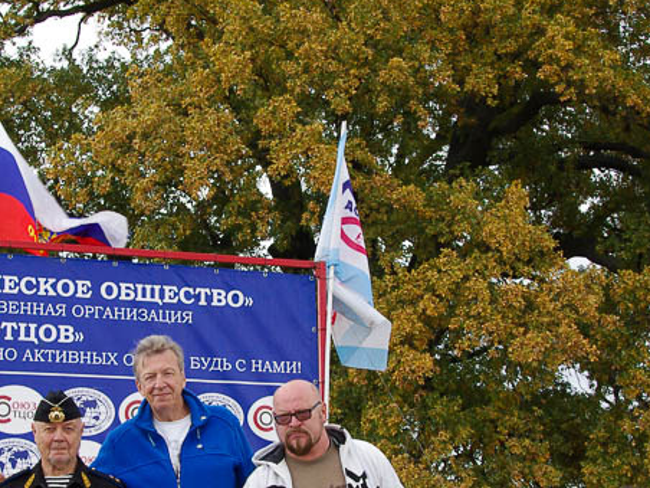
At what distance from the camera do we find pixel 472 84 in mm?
13438

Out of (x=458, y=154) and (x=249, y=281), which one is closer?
(x=249, y=281)

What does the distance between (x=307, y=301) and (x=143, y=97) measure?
246 inches

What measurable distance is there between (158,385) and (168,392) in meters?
0.05

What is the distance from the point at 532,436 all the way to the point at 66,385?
6824mm

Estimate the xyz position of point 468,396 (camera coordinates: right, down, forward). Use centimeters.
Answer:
(152, 162, 1307)

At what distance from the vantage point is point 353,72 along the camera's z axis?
13087 mm

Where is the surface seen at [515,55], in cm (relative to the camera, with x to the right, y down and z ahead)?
(215, -212, 1429)

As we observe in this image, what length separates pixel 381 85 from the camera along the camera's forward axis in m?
13.2

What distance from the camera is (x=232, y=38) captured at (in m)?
13.2

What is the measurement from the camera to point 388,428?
12230mm

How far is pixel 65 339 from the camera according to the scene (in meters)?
7.10

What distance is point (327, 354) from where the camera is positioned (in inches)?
298

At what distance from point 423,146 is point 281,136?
2590 millimetres

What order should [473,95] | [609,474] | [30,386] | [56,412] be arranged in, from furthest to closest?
1. [473,95]
2. [609,474]
3. [30,386]
4. [56,412]

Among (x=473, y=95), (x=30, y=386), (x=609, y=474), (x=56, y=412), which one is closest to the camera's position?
(x=56, y=412)

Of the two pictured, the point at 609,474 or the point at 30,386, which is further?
the point at 609,474

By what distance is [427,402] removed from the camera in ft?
41.4

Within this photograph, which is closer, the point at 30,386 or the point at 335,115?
the point at 30,386

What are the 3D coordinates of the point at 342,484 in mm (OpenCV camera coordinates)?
(71, 956, 4860)

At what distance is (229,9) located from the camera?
13.3m

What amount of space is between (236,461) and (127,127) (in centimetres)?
819

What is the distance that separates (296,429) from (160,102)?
28.2ft
